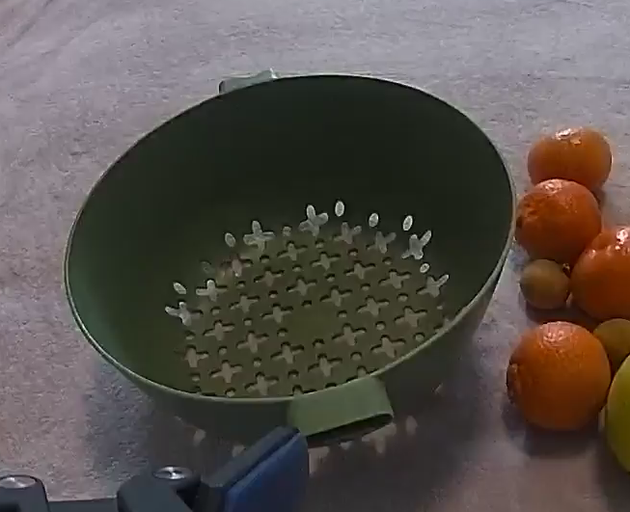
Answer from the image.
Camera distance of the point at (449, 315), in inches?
Around 13.3 in.
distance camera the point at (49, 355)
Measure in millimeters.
Around 371 mm.
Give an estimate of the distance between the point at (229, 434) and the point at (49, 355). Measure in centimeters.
Around 15.2 cm.
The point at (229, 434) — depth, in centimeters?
Around 26.9 cm.
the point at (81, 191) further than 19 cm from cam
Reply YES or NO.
YES.
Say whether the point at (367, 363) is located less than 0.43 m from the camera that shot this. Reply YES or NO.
YES.
